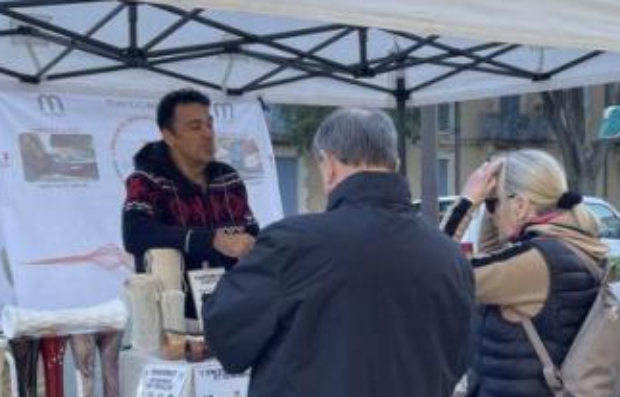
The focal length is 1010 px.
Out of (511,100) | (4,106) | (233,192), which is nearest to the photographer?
(233,192)

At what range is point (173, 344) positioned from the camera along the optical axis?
115 inches

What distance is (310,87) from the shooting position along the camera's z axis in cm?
528

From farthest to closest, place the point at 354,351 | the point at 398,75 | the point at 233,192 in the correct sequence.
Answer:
the point at 398,75
the point at 233,192
the point at 354,351

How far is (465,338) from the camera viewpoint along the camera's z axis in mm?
2154

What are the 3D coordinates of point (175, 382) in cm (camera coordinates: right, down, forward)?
(-37, 51, 283)

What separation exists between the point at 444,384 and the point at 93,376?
1244 millimetres

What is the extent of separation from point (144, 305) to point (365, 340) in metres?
1.17

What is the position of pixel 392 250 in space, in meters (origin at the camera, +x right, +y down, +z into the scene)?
(0.16, 0.10, 1.97)

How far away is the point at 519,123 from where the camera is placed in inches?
1200

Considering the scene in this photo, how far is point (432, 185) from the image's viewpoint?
6612mm

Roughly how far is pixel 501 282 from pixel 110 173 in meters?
2.60

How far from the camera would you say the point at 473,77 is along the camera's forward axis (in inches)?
199

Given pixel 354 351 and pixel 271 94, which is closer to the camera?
pixel 354 351

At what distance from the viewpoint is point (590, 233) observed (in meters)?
2.53

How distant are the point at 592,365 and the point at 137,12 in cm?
251

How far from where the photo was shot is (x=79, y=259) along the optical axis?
4.33 metres

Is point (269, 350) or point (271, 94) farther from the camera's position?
point (271, 94)

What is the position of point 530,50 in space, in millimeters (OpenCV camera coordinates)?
(1008, -675, 4563)

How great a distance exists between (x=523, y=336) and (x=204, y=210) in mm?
1402

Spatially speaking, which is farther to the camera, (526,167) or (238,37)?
(238,37)

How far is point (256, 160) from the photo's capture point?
16.9ft

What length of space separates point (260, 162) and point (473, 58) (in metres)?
1.24
